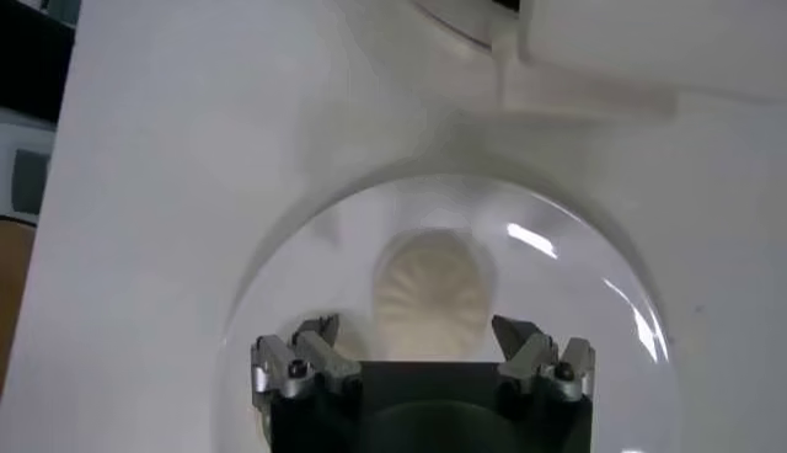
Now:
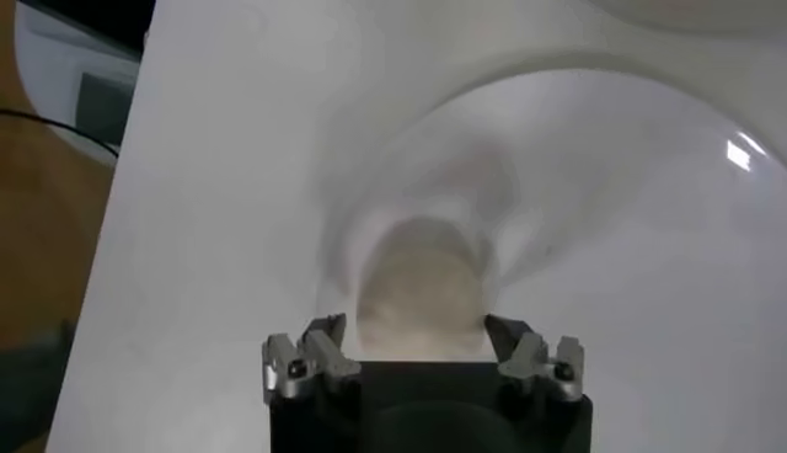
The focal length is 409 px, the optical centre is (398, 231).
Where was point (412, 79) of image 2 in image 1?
[297, 185]
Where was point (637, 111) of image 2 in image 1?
[490, 203]
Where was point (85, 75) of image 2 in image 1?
[18, 151]
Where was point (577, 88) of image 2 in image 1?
[435, 188]
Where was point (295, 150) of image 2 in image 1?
[195, 258]
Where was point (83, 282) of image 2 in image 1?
hidden
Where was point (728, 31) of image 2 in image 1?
[565, 123]
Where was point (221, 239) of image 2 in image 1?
[131, 346]
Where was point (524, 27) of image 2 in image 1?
[392, 132]
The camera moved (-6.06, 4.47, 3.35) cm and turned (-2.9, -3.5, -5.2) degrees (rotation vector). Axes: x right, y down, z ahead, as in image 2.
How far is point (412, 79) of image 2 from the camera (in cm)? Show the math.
Match in image 1: (297, 185)
Lens distortion: small
Corrected for the turn = (297, 185) rotated by (2.9, 3.5, 5.2) degrees = (328, 157)
Shift in x = 328 - 412 = -84 px
Pixels from centre = 328 - 398 = -70 px
Depth = (focal length × move right - pixels from centre × move ahead) / shift = (409 × (-6.06) - (-70) × 3.35) / (-84) = (-2478.54 - (-234.5)) / (-84) = -2244.04 / (-84) = 26.7 cm
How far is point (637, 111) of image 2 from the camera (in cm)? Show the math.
Match in image 1: (490, 203)
Lens distortion: small
Corrected for the turn = (490, 203) rotated by (2.9, 3.5, 5.2) degrees = (520, 191)
Shift in x = 520 - 637 = -117 px
Pixels from centre = 520 - 398 = 122 px
Depth = (focal length × move right - pixels from centre × move ahead) / shift = (409 × (-6.06) - 122 × 3.35) / (-117) = (-2478.54 - 408.7) / (-117) = -2887.24 / (-117) = 24.7 cm
